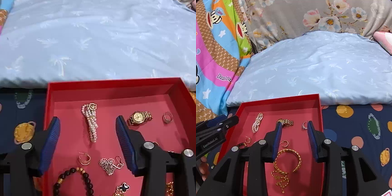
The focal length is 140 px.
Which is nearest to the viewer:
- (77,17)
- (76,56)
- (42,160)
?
(42,160)

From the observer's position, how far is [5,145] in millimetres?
176

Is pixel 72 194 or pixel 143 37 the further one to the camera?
pixel 143 37

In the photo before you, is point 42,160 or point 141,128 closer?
point 42,160

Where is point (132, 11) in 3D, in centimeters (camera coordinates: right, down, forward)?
(14.1, -33.3, 45.6)

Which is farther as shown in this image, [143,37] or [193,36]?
[193,36]

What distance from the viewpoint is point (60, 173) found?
0.542ft

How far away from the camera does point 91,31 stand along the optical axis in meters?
0.32

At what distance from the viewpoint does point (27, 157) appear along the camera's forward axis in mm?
68

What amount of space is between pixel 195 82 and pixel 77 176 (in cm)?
29.7

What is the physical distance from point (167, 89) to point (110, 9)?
0.38m

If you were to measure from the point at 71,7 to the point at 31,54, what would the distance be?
0.30 m

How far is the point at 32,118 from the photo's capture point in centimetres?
21.2

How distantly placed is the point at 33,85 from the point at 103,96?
12.1cm

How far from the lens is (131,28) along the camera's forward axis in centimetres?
35.4

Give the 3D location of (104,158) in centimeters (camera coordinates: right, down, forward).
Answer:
(1.1, 8.6, 18.7)

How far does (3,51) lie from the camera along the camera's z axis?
0.24 meters

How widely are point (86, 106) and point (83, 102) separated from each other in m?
0.01

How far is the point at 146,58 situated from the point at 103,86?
0.430 feet

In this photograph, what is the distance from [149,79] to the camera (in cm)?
22.3

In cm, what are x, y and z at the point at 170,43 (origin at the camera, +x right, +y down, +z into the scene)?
(21.3, -15.1, 34.2)

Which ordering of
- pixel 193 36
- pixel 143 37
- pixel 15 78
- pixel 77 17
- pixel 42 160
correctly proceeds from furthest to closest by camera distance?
1. pixel 193 36
2. pixel 77 17
3. pixel 143 37
4. pixel 15 78
5. pixel 42 160

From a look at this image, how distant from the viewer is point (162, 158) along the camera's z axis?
0.07 m
